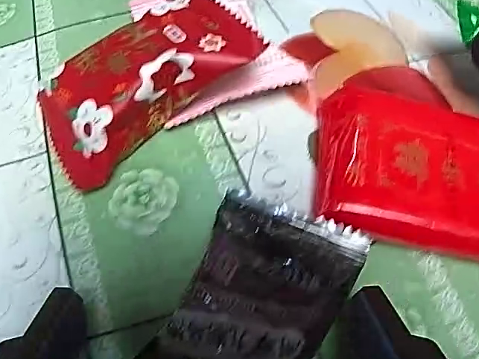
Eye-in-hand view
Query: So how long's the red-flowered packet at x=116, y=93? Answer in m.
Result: roughly 0.076 meters
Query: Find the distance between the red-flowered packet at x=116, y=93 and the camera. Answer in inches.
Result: roughly 5.5 inches
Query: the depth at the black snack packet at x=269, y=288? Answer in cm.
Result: roughly 10.7 centimeters
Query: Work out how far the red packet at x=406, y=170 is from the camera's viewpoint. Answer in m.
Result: roughly 0.134 meters
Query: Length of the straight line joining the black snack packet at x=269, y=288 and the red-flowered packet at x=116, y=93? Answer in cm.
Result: roughly 7.6 centimeters
